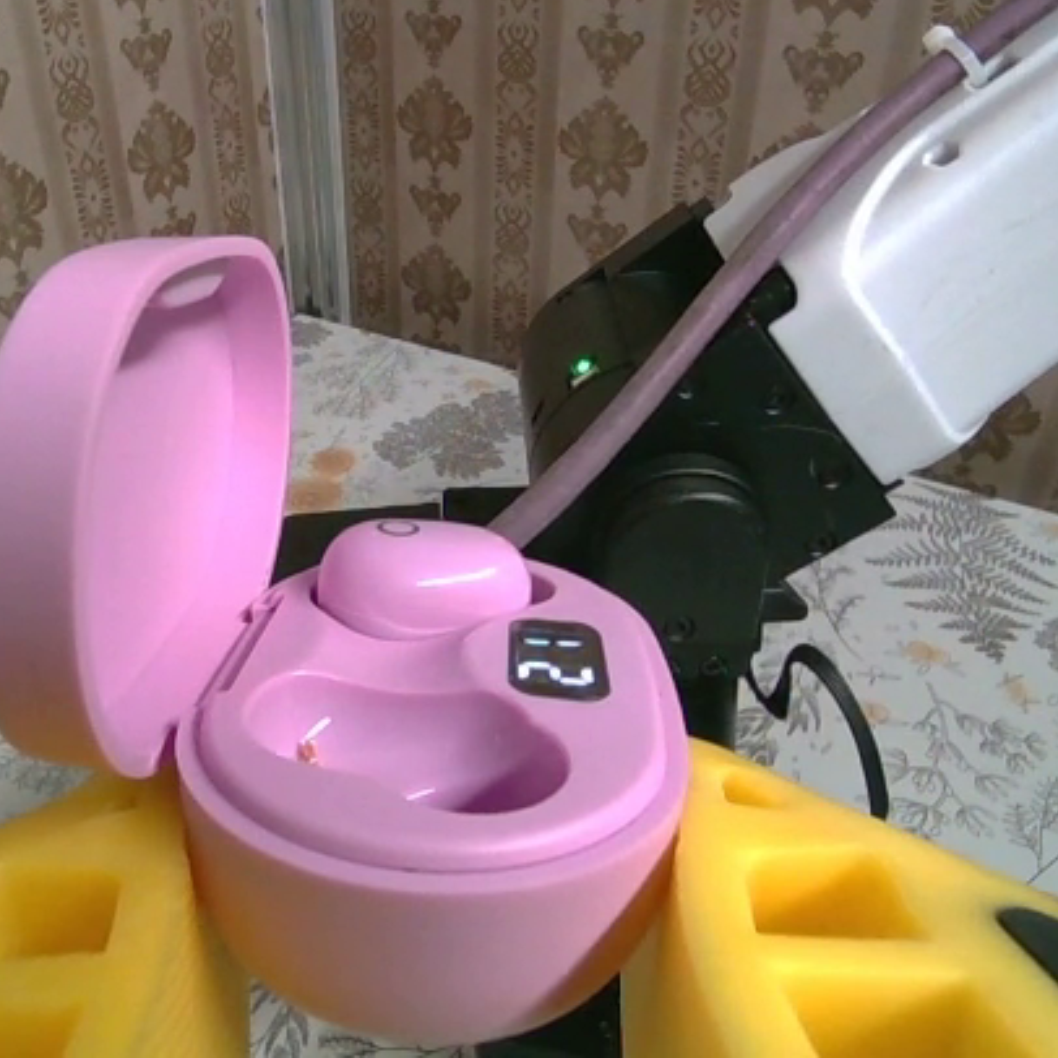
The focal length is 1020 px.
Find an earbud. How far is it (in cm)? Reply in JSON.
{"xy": [397, 577], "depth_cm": 9.4}
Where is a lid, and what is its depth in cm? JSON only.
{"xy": [131, 439], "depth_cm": 8.9}
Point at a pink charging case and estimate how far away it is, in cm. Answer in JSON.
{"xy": [420, 733], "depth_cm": 8.2}
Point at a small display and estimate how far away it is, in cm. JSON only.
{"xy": [553, 655], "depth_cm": 8.8}
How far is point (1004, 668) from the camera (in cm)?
50.3
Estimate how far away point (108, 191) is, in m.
0.71
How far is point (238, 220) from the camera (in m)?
0.83
